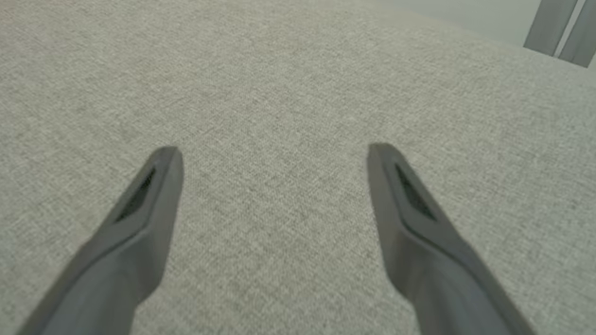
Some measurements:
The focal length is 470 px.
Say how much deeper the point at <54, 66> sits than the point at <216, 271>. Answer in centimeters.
approximately 8.0 centimetres
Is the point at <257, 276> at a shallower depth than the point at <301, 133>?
yes
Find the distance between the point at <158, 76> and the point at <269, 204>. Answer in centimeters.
approximately 10.2 centimetres
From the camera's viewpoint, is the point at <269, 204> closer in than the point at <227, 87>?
yes
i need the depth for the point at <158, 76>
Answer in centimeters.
approximately 22.7 centimetres
